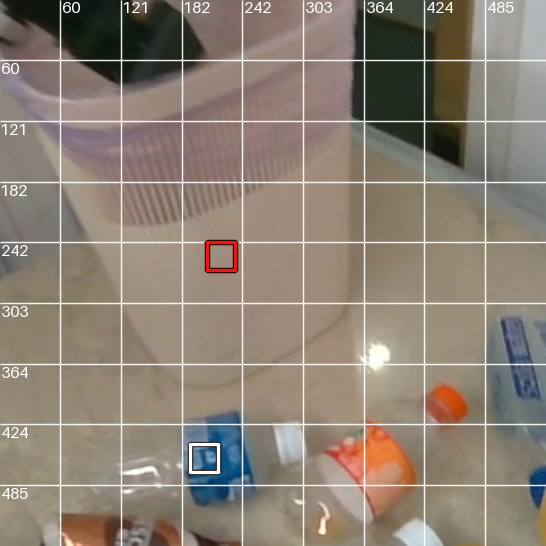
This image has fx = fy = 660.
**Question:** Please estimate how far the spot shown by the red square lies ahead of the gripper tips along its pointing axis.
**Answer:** 36.4 centimetres.

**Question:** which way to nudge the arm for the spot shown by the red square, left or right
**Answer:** Left.

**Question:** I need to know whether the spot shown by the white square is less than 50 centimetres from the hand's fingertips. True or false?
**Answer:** True.

